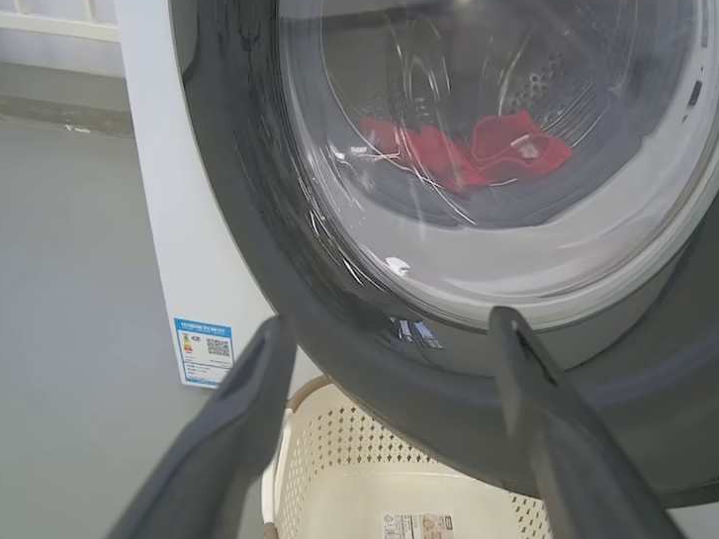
ok so pixel 66,63 and pixel 14,491, which one is further away from the camera in this shot
Answer: Pixel 66,63
dist pixel 88,4 to pixel 462,536, in centimeters?
Answer: Roughly 118.2 centimeters
What's the depth to pixel 49,354, in centimeters?
Answer: Roughly 64.9 centimeters
